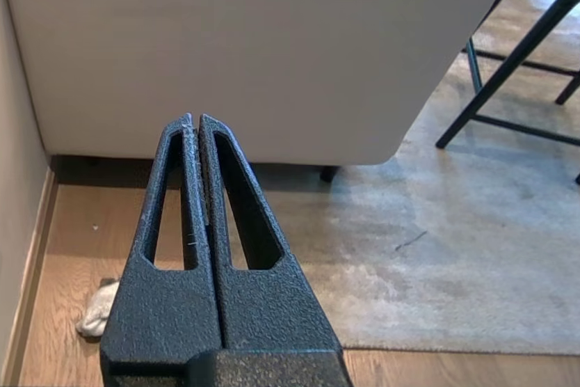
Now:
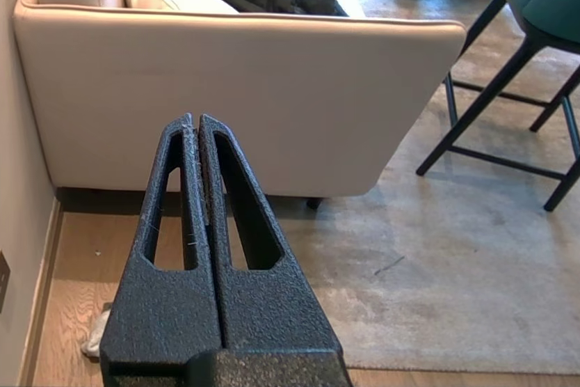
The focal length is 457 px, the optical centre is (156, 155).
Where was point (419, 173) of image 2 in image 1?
[439, 146]
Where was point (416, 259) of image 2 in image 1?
[440, 234]
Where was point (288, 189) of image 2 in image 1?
[300, 157]
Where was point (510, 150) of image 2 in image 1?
[536, 123]
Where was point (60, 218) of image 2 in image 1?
[54, 191]
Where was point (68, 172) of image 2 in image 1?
[62, 136]
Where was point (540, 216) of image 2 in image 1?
[571, 190]
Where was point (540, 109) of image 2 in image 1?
[567, 80]
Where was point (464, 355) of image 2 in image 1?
[496, 335]
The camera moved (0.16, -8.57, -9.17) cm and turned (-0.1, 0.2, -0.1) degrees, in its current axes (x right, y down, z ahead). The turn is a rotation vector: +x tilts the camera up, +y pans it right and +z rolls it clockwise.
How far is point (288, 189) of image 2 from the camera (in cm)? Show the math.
Match in image 1: (300, 157)
Lens distortion: small
Corrected for the turn = (300, 157) rotated by (0.1, -0.2, 0.1) degrees = (298, 156)
Disparity in y = 156 - 189 = -33 px
Pixels from centre = 156 - 155 = 1 px
Depth = (focal length * move down - pixels from centre * move ahead) / disparity = (457 * (-8.57) - 1 * (-9.17)) / (-33) = (-3916.49 - (-9.17)) / (-33) = -3907.32 / (-33) = 118.4 cm
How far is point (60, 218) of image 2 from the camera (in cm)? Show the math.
Match in image 1: (54, 191)
Lens distortion: small
Corrected for the turn = (54, 191) rotated by (0.1, -0.2, 0.1) degrees = (52, 190)
Disparity in y = 190 - 218 = -28 px
Pixels from centre = 190 - 155 = 35 px
Depth = (focal length * move down - pixels from centre * move ahead) / disparity = (457 * (-8.57) - 35 * (-9.17)) / (-28) = (-3916.49 - (-320.95)) / (-28) = -3595.54 / (-28) = 128.4 cm
